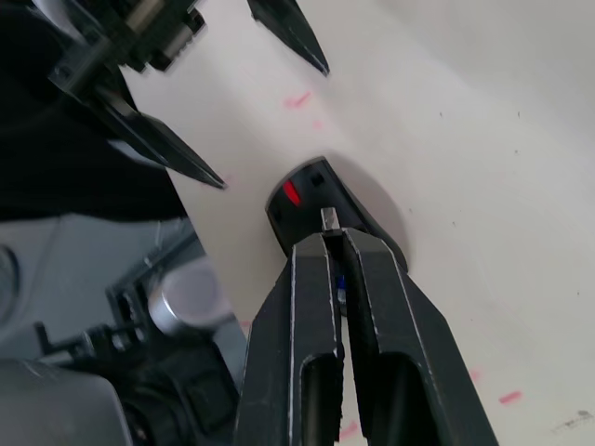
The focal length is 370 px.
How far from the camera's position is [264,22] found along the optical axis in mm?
166

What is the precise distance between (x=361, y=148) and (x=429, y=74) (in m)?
0.061

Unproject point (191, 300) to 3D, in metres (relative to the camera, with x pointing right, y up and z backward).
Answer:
(-0.134, -0.100, -0.454)

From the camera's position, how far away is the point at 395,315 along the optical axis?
0.064 m

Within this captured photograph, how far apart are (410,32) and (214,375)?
387mm

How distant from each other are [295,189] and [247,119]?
3.59 inches

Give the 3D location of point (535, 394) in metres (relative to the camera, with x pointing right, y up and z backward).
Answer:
(0.123, -0.090, -0.186)

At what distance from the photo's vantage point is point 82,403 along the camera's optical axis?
274 mm

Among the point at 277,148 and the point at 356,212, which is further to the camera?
the point at 277,148

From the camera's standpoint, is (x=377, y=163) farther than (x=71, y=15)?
Yes

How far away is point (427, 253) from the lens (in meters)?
0.218

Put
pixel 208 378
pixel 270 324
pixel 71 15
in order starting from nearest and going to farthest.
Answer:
pixel 270 324
pixel 71 15
pixel 208 378

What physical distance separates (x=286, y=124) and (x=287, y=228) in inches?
3.33

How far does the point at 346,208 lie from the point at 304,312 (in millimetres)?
155

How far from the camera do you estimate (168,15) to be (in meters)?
0.169

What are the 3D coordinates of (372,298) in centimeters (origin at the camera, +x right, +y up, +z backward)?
(1.3, -1.4, -6.6)

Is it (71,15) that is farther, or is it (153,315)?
(153,315)

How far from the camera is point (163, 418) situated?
352 mm

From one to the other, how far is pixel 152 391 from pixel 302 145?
0.299 meters

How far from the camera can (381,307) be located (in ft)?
0.211

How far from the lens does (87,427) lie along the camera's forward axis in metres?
0.267

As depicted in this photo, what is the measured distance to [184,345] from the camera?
434 millimetres

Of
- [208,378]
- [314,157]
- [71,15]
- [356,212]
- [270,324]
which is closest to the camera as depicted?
[270,324]
